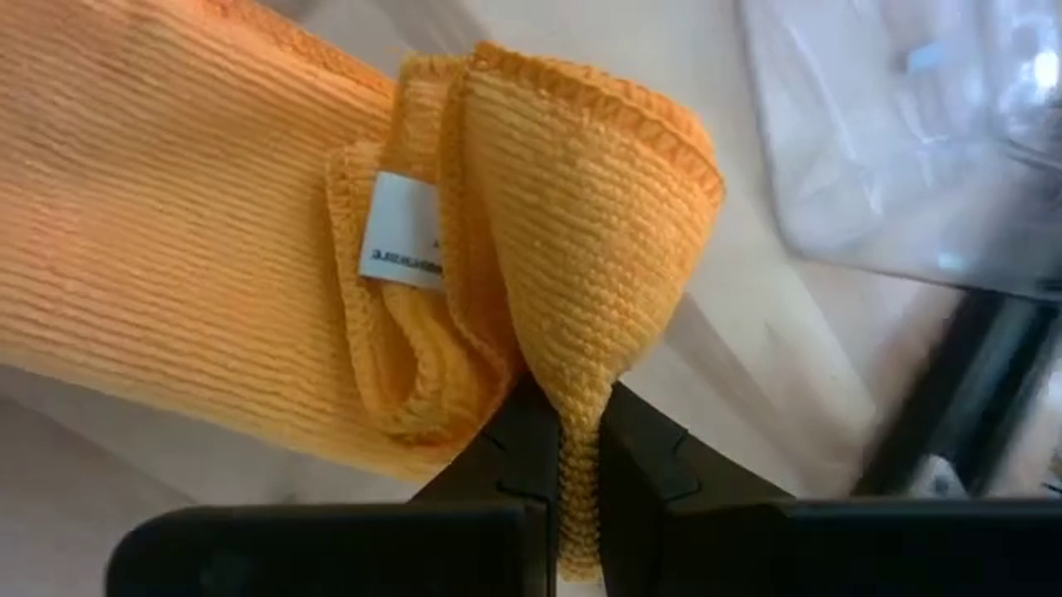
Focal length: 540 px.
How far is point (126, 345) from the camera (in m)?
0.105
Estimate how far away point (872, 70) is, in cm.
22.0
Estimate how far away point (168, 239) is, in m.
0.111
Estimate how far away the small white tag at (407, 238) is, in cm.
11.2
